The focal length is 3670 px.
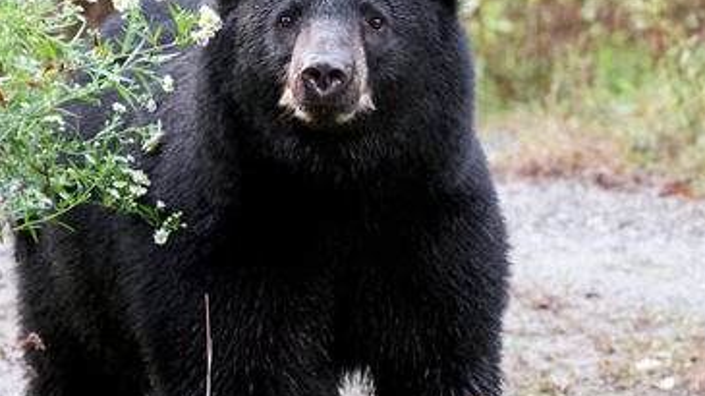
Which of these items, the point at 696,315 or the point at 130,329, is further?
the point at 696,315

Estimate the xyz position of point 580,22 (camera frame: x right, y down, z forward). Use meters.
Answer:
(1.62, -1.25, 26.13)

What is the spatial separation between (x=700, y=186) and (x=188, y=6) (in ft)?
35.2

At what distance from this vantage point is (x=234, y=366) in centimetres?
859

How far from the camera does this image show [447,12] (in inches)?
360

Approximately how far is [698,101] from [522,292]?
540 centimetres

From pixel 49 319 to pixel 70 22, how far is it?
3075 mm

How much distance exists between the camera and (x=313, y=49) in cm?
824

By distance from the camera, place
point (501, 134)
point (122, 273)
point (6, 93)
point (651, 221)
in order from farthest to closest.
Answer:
point (501, 134)
point (651, 221)
point (122, 273)
point (6, 93)

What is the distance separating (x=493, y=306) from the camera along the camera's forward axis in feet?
29.7

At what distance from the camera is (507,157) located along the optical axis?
22.6 meters

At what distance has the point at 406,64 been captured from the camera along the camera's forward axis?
28.6 ft

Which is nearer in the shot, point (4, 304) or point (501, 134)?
point (4, 304)

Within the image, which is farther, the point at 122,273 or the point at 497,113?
the point at 497,113

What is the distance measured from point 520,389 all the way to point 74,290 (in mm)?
4487

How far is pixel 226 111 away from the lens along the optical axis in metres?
8.75

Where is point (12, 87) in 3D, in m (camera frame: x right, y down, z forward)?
(-0.72, -0.23, 7.83)

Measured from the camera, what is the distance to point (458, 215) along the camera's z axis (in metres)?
8.90

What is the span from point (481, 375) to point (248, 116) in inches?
37.0

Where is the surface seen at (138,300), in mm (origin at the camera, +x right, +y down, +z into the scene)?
(-525, 251, 8998)

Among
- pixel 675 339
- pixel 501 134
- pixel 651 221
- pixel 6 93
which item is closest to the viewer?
pixel 6 93

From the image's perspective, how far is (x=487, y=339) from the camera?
905 cm

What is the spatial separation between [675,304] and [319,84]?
28.8 ft
